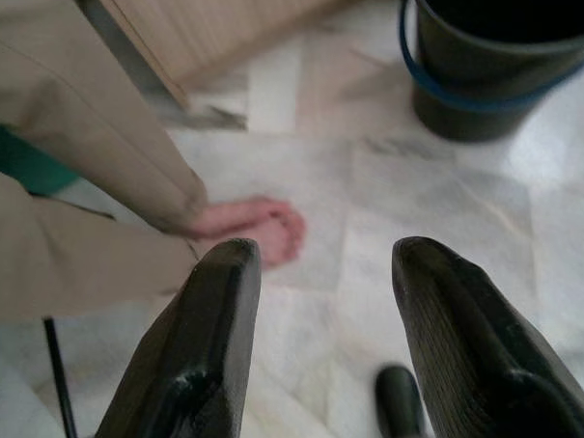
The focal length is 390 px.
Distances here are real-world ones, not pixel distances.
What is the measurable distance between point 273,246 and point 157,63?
0.433 meters

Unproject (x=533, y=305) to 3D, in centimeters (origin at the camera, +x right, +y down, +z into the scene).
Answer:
(38.2, 13.7, 61.6)

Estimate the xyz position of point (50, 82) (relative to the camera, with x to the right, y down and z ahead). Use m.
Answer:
(-0.219, -0.124, 0.361)

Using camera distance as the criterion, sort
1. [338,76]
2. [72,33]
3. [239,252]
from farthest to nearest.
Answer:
[338,76] > [72,33] > [239,252]

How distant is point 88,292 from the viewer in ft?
1.303

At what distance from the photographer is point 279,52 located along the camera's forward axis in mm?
860

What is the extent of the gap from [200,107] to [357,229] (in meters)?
0.434

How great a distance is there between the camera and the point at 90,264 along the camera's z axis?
15.37 inches

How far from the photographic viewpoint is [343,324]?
2.165 ft

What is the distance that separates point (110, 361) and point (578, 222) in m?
0.860

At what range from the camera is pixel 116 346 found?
0.740 metres

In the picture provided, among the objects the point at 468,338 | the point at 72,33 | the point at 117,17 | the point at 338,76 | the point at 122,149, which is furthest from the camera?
the point at 338,76

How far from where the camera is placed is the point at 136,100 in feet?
1.527

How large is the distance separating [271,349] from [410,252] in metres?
0.621

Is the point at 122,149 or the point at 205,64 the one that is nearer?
the point at 122,149

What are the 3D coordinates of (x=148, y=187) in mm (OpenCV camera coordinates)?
(-195, -43, 538)

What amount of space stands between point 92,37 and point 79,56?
3.2cm

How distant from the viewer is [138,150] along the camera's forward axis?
48.6cm

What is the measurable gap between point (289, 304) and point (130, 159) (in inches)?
14.01

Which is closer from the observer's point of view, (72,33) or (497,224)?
(72,33)

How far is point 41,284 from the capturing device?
0.335m

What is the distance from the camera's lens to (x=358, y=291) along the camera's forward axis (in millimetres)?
672

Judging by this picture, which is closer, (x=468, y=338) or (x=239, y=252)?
(x=468, y=338)
